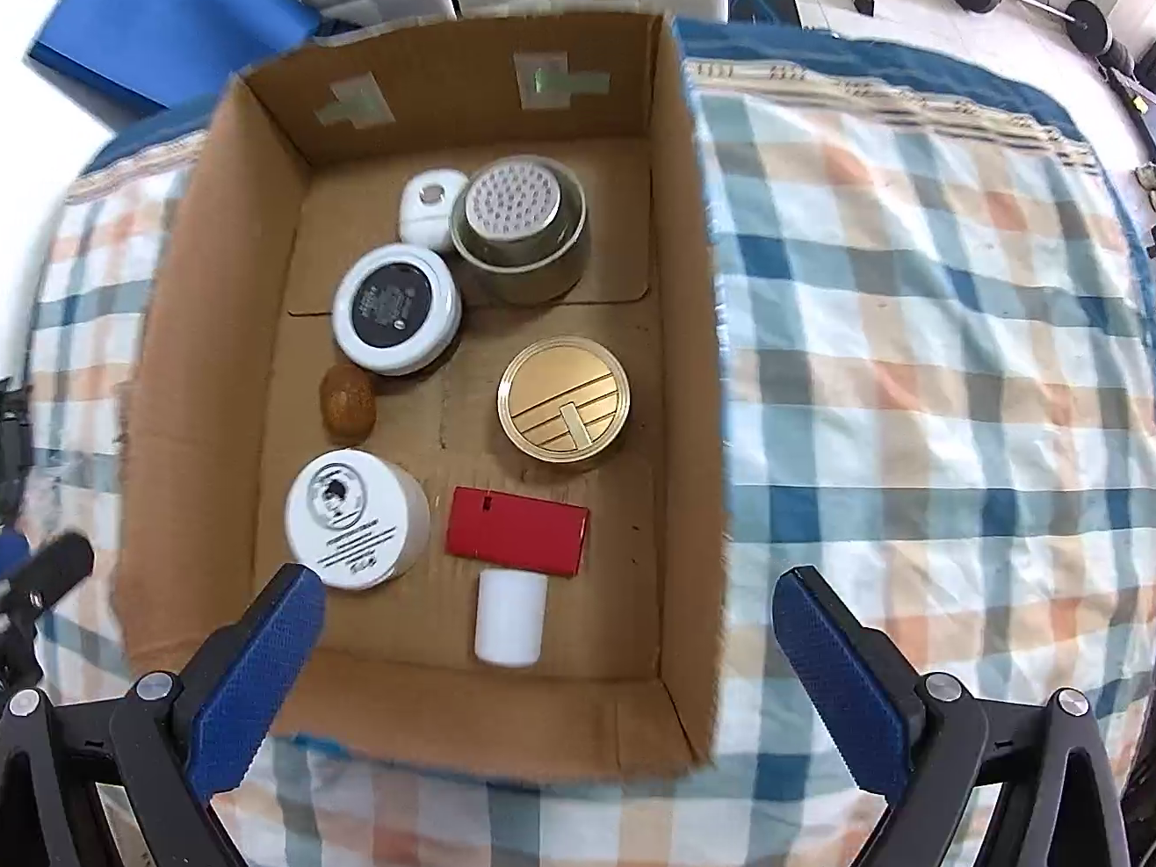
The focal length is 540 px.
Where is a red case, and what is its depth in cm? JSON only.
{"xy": [518, 531], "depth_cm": 26.2}
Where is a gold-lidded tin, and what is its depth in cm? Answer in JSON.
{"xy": [565, 399], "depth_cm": 25.6}
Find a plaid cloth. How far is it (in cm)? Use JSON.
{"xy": [921, 381], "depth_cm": 26.0}
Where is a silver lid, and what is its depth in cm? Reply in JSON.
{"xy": [521, 223], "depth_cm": 24.5}
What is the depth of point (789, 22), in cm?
100.6
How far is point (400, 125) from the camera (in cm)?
30.7
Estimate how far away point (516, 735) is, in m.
0.18
